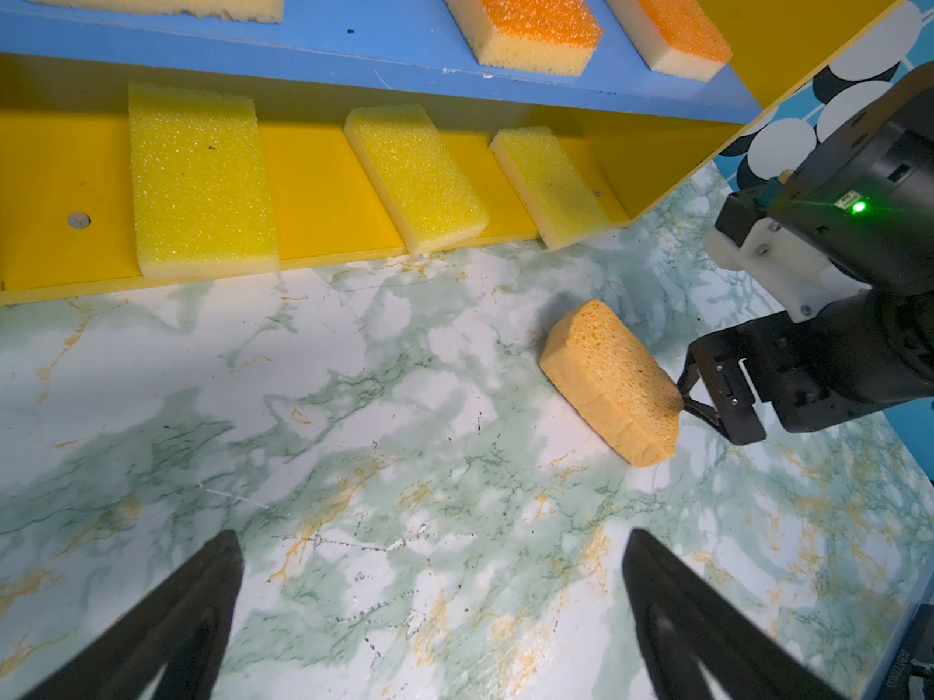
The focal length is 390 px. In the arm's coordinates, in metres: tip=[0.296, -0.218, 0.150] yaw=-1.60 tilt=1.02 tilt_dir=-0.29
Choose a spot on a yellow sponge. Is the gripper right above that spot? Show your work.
Yellow sponge: pixel (424, 188)
Spot straight below the gripper: (323, 553)
Error right in the image ≈ 0.039 m
Error up in the image ≈ 0.228 m
Image right, in the arm's axes = (cos(yaw), sin(yaw)) = (cos(-1.60), sin(-1.60)) = (-0.029, -1.000)
Image up, in the arm's axes = (-sin(yaw), cos(yaw)) = (1.000, -0.029)
Move = error right × image right + error up × image up = 0.039 × (-0.029, -1.000) + 0.228 × (1.000, -0.029) = (0.227, -0.046) m
Goal = tip + move = (0.296, -0.218) + (0.227, -0.046) = (0.523, -0.264) m
Length of the move = √(0.227² + (-0.046)²) = 0.232 m
Lined up (within 0.02 m)? 0.232 ≥ 0.02, so no
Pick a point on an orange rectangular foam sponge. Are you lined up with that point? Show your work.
Orange rectangular foam sponge: pixel (520, 35)
Spot straight below the gripper: (323, 553)
Error right in the image ≈ 0.034 m
Error up in the image ≈ 0.190 m
Image right, in the arm's axes = (cos(yaw), sin(yaw)) = (cos(-1.60), sin(-1.60)) = (-0.029, -1.000)
Image up, in the arm's axes = (-sin(yaw), cos(yaw)) = (1.000, -0.029)
Move = error right × image right + error up × image up = 0.034 × (-0.029, -1.000) + 0.190 × (1.000, -0.029) = (0.189, -0.040) m
Goal = tip + move = (0.296, -0.218) + (0.189, -0.040) = (0.485, -0.258) m
Length of the move = √(0.189² + (-0.040)²) = 0.193 m
Lined up (within 0.02 m)? 0.193 ≥ 0.02, so no
